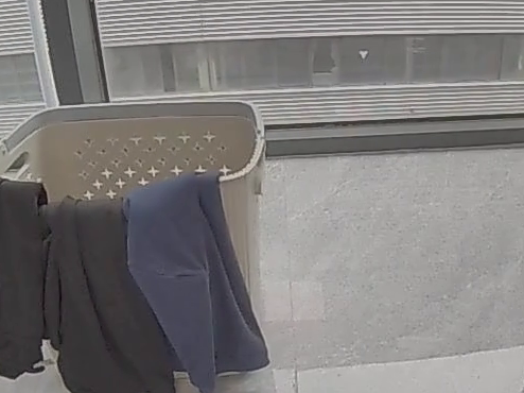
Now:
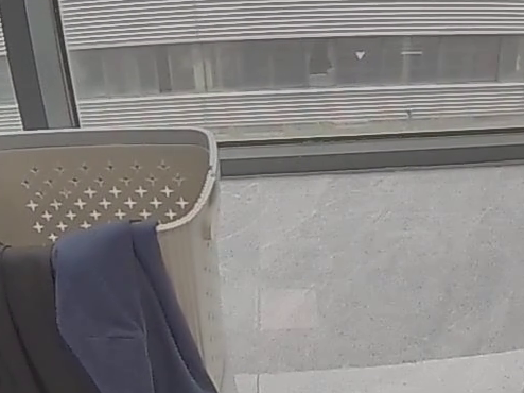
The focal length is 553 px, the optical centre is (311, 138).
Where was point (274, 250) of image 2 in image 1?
[301, 221]
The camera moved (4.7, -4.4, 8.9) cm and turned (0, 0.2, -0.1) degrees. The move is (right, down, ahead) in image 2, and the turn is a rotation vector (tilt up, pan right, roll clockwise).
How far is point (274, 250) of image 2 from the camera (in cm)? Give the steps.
Match in image 1: (301, 221)
Lens distortion: small
With the camera's turn undone = (301, 221) rotated by (0, -0.2, 0.1) degrees = (299, 221)
Shift in y = 221 − 250 = -29 px
Pixels from centre = 221 − 138 = 83 px
Depth = (focal length × move down − pixels from centre × move ahead) ÷ shift = (553 × (-4.4) − 83 × 8.9) ÷ (-29) = (-2433.2 − 738.7) ÷ (-29) = -3171.9 ÷ (-29) = 109.4 cm
